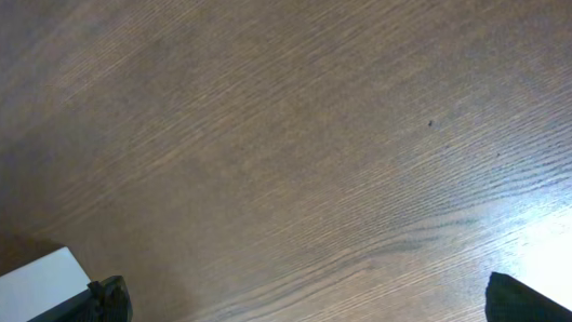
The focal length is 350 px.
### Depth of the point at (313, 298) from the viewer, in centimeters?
Roughly 32.6 centimeters.

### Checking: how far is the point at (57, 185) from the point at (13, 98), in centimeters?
Roughly 9.6 centimeters.

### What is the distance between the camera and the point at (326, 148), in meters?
Roughly 0.305 meters.

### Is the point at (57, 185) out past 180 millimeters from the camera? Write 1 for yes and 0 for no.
1

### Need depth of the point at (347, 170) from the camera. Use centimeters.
Roughly 30.4 centimeters.

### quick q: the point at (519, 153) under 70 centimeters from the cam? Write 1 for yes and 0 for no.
1

